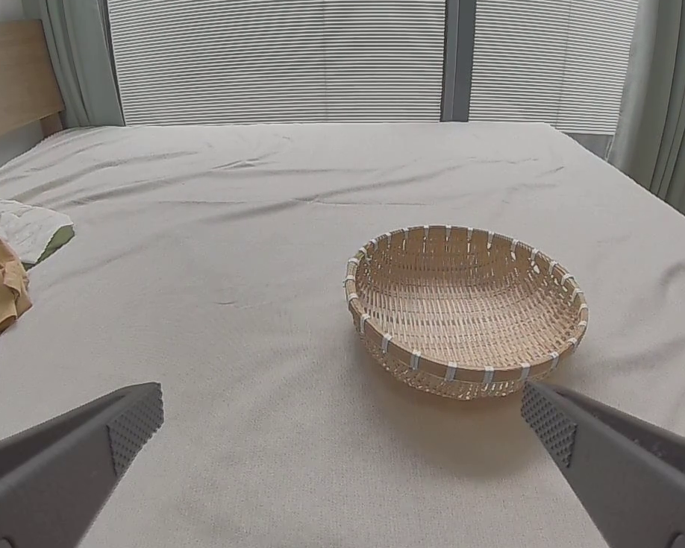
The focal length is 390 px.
[request] how far away is the spot at (465, 448) from the spot at (420, 159)
Report lengths in meters. A rough figure will do. Number only.
[reply] 0.79
[request] In the actual world, the spot at (236, 12) is how far from the spot at (174, 341)? Report lengths in meters. A rough figure will do. Number only.
[reply] 1.30
[request] Looking from the camera, how much further away is the spot at (236, 12) than the spot at (465, 448)? Report lengths in meters. A rough figure will do. Number only.
[reply] 0.86
[request] depth from camera for the spot at (69, 209)
Report lengths in meters. A rough figure will do. Number only.
[reply] 0.75
[request] i need the depth for the spot at (420, 159)
Report lengths in meters. A rough figure will do. Number only.
[reply] 0.98
[request] Find the depth of the spot at (342, 112). Report lengths in meters. A rough figure will do. Number only.
[reply] 1.42
[request] Is the spot at (578, 274) nearer to the point the photo was taken from than the spot at (174, 341)? Yes or no?
[reply] No.
